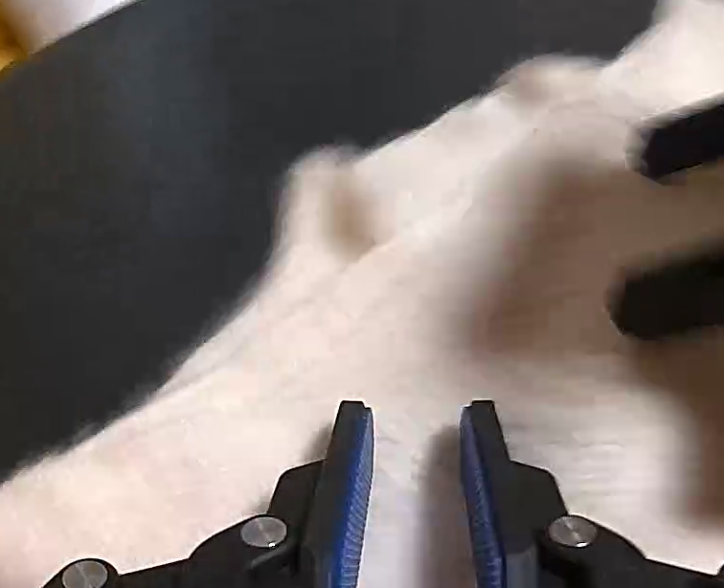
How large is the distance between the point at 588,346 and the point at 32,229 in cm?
22.1

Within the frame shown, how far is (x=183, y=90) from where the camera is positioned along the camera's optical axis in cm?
27.5

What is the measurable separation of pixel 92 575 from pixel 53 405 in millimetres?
124

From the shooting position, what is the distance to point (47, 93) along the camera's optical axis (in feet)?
0.94

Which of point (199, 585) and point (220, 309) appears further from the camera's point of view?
point (220, 309)

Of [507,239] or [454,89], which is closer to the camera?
[507,239]

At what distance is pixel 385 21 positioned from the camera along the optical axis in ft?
0.99

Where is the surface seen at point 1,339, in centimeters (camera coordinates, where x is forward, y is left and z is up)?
(19.5, 13.8, -1.9)

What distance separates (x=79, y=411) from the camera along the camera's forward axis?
178 mm

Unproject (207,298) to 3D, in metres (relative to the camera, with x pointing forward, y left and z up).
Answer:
(0.201, 0.054, -0.002)

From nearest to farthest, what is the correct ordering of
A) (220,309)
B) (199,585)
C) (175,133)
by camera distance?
(199,585) → (220,309) → (175,133)

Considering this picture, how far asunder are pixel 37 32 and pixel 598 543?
0.78m

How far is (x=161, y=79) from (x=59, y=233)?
107 mm

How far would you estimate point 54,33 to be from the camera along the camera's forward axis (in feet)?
1.94

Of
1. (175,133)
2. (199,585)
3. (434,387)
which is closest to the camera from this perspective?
(199,585)

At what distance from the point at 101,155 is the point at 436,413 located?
19.7cm

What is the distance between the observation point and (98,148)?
0.827 ft

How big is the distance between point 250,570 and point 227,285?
0.452ft

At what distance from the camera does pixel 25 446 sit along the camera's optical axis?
0.560 ft

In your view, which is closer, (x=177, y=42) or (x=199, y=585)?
(x=199, y=585)

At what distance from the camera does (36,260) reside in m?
0.22

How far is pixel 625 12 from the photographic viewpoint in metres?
0.31

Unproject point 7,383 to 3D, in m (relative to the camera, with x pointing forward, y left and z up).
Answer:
(0.185, 0.129, -0.034)
